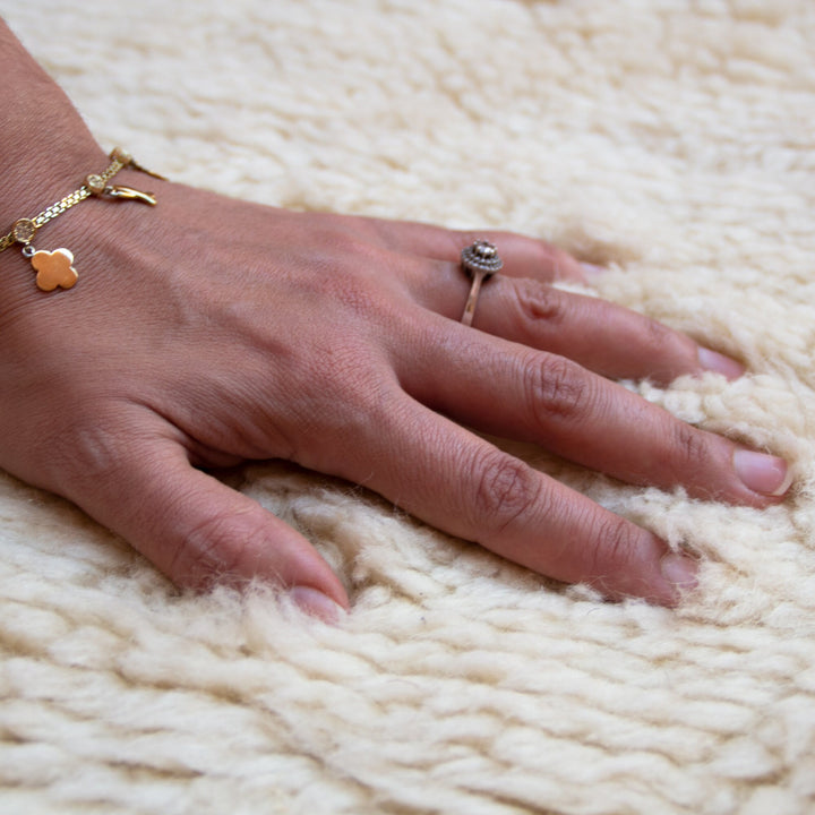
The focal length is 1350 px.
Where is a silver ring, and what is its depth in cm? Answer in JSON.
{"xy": [479, 272], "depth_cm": 29.7}
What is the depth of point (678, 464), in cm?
27.2
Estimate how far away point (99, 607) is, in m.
0.24
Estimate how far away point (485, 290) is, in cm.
29.8
